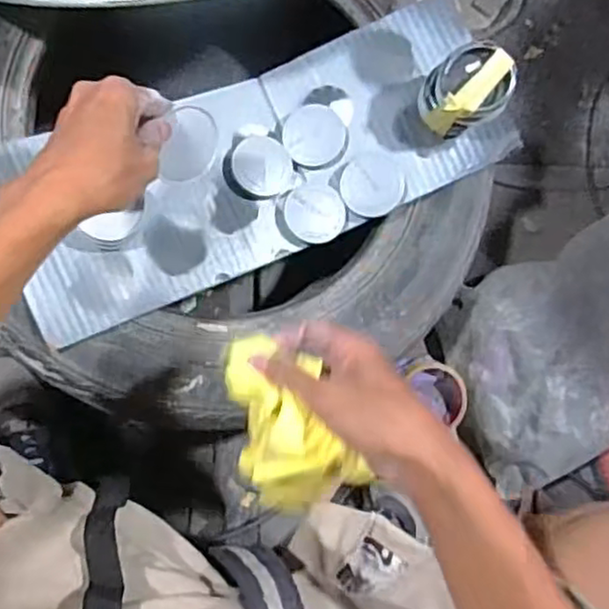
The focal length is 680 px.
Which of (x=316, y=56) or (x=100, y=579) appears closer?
(x=100, y=579)

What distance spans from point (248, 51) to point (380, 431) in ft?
1.75

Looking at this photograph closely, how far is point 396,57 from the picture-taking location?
0.66m

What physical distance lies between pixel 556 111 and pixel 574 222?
5.77 inches

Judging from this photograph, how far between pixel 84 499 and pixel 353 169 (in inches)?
14.95

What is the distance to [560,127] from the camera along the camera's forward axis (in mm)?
899

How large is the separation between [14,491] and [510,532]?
0.33 meters

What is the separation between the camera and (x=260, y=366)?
1.538ft

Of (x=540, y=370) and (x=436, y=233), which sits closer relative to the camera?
(x=436, y=233)

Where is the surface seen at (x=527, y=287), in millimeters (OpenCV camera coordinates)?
(238, -18, 772)

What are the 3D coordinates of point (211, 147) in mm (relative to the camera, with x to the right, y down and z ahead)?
(-74, -123, 525)

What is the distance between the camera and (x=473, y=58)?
605mm

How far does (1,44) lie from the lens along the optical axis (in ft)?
1.89

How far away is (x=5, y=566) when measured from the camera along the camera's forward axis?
393 millimetres

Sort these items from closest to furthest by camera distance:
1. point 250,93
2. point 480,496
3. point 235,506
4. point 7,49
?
point 480,496
point 7,49
point 250,93
point 235,506

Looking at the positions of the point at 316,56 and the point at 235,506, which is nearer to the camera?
the point at 316,56

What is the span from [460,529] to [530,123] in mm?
626

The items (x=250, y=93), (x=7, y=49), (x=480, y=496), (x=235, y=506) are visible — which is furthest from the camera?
(x=235, y=506)

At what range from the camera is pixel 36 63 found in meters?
0.60

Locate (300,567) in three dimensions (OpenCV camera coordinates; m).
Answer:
(-0.005, 0.194, 0.508)

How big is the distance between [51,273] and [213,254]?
0.472 feet

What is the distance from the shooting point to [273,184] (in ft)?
2.10

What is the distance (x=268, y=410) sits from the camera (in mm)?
449
